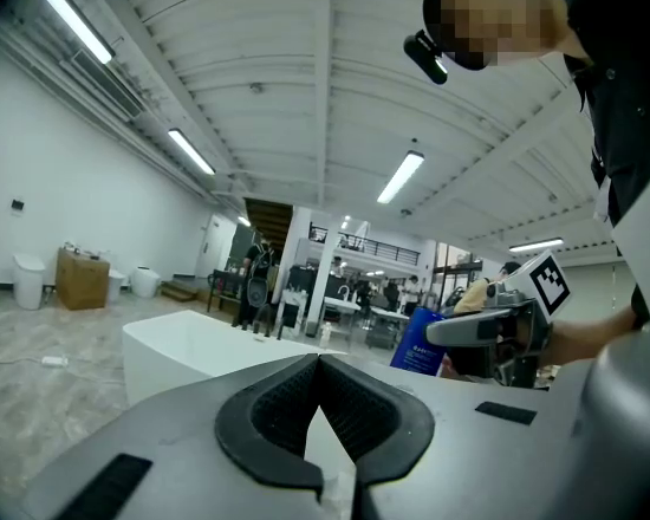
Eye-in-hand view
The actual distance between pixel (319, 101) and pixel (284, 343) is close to 7.1 ft.
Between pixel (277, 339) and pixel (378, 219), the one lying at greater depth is pixel (378, 219).
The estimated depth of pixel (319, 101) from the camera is 4.4 ft.
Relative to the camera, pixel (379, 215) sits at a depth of 12.4 ft.
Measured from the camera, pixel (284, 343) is 4.3 ft away.
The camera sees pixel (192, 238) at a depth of 13.5 ft.
